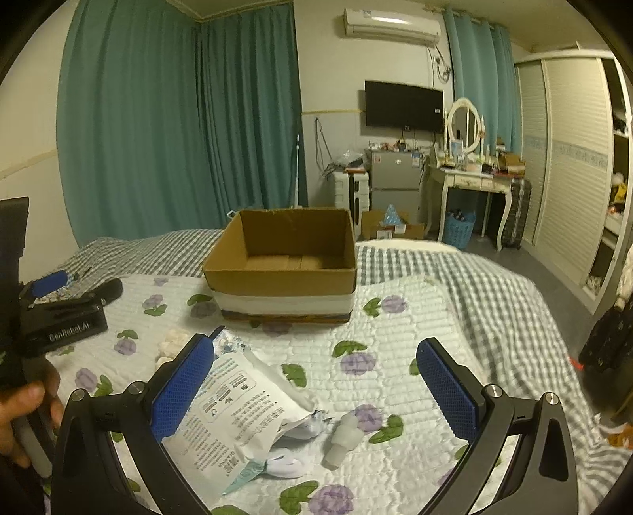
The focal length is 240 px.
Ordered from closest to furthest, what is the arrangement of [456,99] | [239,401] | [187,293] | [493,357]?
[239,401] → [493,357] → [187,293] → [456,99]

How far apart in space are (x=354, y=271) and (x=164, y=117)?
6.064ft

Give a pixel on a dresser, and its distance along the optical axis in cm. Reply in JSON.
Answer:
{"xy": [471, 182], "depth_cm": 159.5}

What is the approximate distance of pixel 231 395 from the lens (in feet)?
0.589

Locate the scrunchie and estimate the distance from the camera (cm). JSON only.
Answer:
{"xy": [172, 343], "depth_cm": 30.4}

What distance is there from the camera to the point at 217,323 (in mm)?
382

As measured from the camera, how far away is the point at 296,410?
0.180m

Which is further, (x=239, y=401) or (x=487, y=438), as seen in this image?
(x=239, y=401)

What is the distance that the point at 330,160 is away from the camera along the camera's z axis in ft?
6.676

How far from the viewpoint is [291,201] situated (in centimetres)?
225.0

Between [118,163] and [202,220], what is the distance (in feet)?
3.446

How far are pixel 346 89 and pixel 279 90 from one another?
1.963ft

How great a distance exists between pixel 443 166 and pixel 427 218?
55.4 cm

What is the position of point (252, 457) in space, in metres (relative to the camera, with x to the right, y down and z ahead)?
(-0.051, 0.154, 0.146)

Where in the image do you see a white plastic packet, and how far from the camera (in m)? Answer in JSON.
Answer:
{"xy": [237, 412], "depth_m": 0.168}

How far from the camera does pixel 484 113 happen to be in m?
1.567

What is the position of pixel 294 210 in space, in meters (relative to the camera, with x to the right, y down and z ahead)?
(-0.041, -0.105, 0.461)

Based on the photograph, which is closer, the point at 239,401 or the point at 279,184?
the point at 239,401

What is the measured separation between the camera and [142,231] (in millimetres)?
1216

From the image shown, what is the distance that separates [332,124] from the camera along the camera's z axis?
1.877m
